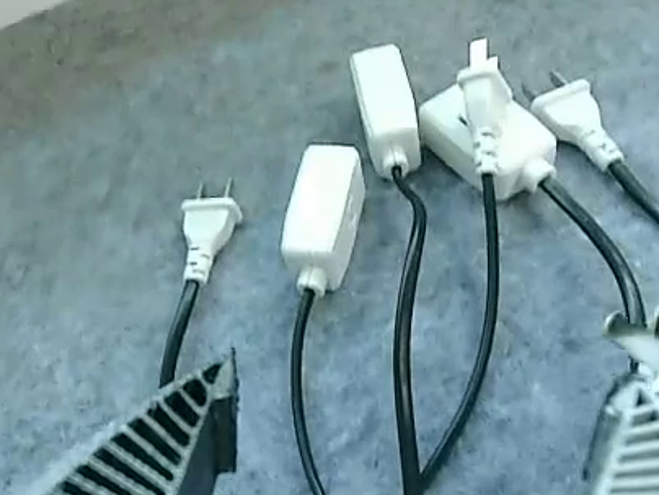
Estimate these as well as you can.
> Which object lies further away from the lens, the spot at (x=454, y=160) or the spot at (x=230, y=476)? Format: JSON
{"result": "spot at (x=454, y=160)"}
> How do the spot at (x=612, y=4) and the spot at (x=465, y=464) compare, which is closer to the camera? Format: JSON
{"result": "spot at (x=465, y=464)"}
> Is the spot at (x=485, y=384) at less than 200 millimetres from the camera? Format: JSON
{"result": false}
> Please report the distance between the lens and the spot at (x=312, y=53). Answer in mm. Format: JSON
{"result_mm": 355}
> Give me the range from the camera to the spot at (x=87, y=412). Answer in mm. Format: JSON
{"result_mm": 255}
